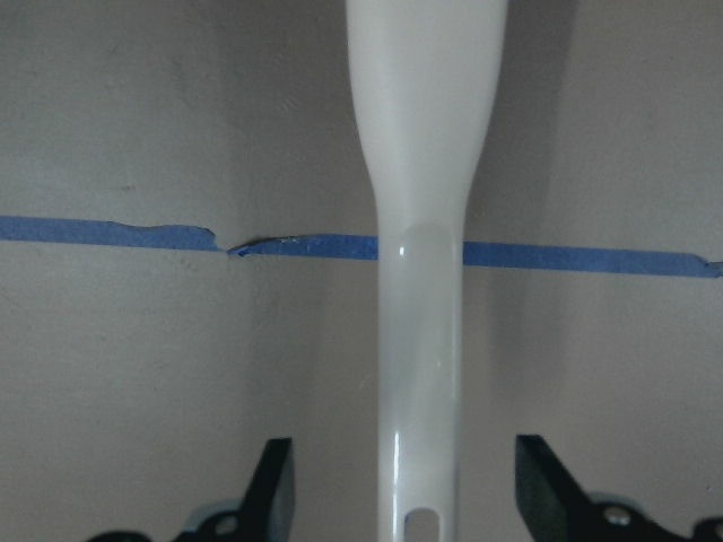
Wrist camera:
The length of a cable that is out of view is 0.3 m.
Estimate the camera's range to pixel 279,351. In mm, please.
Answer:
223
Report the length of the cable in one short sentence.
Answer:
The cable is 0.3 m long.
Which sits in front relative to the camera, the spot at pixel 424,225 or pixel 662,417?
Answer:
spot at pixel 424,225
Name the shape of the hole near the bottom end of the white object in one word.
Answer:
Oval
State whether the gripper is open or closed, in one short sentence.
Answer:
The gripper is open.
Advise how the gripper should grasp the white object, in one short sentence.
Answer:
Close the two jaws on either side of its narrow handle.
What depth does the camera see pixel 132,372 at, in mm?
Answer:
228
